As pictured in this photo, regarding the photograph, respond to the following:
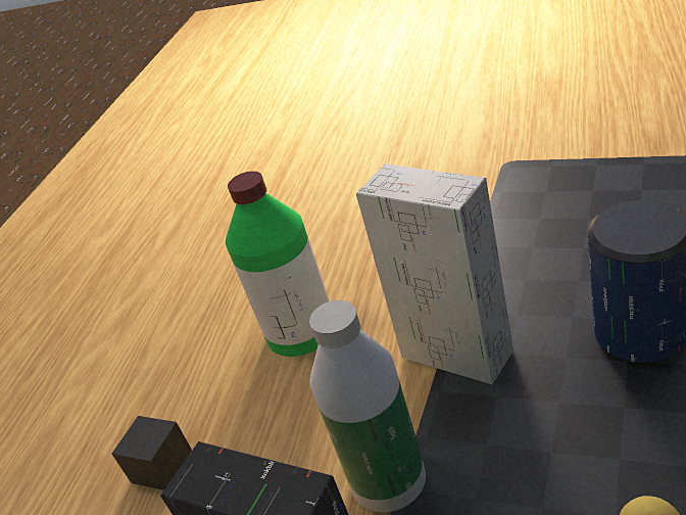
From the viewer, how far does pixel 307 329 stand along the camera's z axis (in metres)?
0.701

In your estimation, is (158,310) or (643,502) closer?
(643,502)

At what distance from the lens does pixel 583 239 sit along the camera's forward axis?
0.743 metres

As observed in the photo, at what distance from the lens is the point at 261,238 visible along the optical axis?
2.116 ft

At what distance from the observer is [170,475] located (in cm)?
62.9

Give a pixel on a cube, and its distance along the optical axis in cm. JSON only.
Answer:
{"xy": [151, 452], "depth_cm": 61.3}

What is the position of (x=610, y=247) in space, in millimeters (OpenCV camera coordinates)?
(193, -7, 557)

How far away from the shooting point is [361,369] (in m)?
0.489

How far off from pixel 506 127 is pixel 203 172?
402 mm

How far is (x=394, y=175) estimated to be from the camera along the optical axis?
0.581 meters

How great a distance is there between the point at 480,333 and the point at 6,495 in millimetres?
424

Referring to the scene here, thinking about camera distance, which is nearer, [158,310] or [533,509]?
[533,509]

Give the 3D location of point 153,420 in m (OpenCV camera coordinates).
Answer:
(-0.155, 0.133, 0.640)

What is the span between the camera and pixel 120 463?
62.7 centimetres

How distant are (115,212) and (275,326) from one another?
0.416 meters

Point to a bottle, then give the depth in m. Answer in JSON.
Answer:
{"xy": [364, 411], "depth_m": 0.496}

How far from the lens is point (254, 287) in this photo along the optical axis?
2.206ft

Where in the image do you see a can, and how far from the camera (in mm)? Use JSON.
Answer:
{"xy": [641, 280], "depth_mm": 553}

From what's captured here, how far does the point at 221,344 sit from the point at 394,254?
0.241m

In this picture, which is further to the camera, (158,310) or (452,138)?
(452,138)
